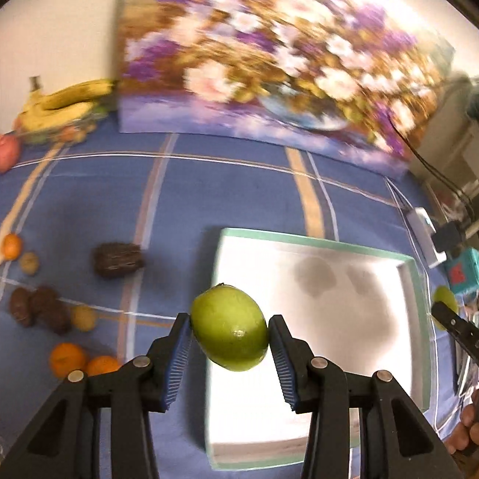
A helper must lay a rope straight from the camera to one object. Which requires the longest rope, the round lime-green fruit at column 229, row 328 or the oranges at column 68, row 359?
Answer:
the oranges
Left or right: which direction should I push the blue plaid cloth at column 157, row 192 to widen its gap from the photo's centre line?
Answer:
left
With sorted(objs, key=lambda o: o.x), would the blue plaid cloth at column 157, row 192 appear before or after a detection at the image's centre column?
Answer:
before
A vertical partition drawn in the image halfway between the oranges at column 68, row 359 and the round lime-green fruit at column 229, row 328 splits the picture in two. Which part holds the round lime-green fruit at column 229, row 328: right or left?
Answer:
right
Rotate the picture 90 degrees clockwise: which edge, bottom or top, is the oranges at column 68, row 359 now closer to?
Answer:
top
